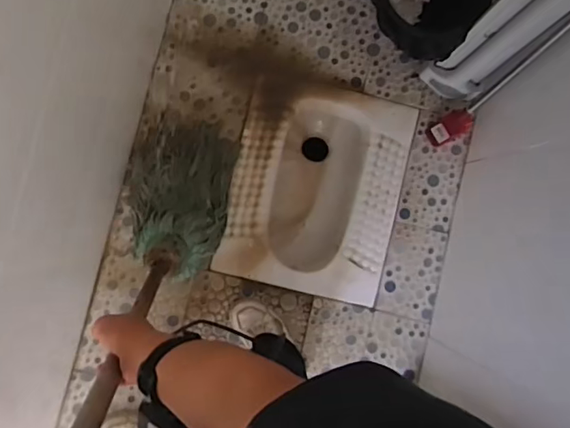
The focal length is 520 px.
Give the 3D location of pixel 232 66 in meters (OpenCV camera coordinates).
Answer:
(-0.126, -0.358, 1.245)

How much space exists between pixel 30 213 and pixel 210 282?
0.550 metres

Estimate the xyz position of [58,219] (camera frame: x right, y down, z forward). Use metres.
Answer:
(-0.392, 0.009, 0.892)

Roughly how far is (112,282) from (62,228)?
0.951 ft

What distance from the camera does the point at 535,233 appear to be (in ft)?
3.358

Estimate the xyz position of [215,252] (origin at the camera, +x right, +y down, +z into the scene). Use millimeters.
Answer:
(-165, 90, 1227)

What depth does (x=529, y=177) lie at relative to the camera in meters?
1.029

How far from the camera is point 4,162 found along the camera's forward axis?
23.95 inches

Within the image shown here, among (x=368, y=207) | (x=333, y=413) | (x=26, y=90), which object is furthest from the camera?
(x=368, y=207)

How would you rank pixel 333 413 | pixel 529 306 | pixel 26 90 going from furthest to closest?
1. pixel 529 306
2. pixel 26 90
3. pixel 333 413

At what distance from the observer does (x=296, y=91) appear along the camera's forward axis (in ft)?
4.153

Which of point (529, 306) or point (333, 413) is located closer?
point (333, 413)

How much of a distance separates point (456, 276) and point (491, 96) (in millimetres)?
422

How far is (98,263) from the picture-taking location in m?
1.182

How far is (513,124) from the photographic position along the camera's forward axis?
108.2cm

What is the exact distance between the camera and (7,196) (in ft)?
2.107

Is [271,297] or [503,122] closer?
[503,122]

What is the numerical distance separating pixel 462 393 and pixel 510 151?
518mm

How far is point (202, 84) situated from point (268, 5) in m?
0.257

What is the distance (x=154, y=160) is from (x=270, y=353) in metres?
0.512

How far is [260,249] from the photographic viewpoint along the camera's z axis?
4.106ft

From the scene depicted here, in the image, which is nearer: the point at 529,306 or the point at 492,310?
the point at 529,306

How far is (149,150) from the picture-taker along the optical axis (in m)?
1.190
